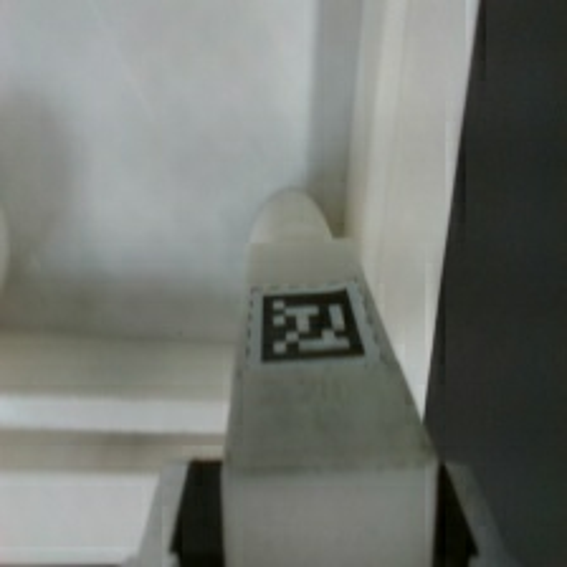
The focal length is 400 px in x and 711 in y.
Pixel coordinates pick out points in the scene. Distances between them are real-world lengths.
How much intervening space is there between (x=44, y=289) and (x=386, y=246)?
121 millimetres

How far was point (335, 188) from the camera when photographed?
0.149 meters

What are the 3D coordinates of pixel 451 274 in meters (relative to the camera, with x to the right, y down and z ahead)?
(0.066, -0.001, 0.162)

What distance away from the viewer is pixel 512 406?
0.581 ft

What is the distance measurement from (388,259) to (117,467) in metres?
0.098

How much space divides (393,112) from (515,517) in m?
0.139

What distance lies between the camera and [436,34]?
11.5 cm

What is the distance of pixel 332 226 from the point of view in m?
0.152

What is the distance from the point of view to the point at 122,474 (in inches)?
5.30

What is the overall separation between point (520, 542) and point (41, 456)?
8.13 inches

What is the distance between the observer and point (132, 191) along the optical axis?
0.467 ft

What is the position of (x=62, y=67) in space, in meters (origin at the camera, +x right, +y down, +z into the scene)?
(-0.074, -0.039, 0.132)

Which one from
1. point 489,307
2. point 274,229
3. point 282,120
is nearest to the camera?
point 274,229

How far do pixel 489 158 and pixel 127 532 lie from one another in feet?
0.504

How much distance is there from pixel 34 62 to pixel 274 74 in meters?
0.079

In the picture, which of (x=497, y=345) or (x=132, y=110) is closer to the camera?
(x=132, y=110)

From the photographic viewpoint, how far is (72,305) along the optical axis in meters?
0.147

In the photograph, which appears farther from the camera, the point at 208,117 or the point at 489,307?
the point at 489,307

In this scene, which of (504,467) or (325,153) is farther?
(504,467)

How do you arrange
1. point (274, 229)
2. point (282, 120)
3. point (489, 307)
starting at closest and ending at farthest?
point (274, 229), point (282, 120), point (489, 307)

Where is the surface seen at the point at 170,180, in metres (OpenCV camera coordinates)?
(-0.042, -0.020, 0.143)

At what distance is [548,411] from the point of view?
0.180 metres

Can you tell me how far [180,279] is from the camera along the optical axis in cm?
15.0
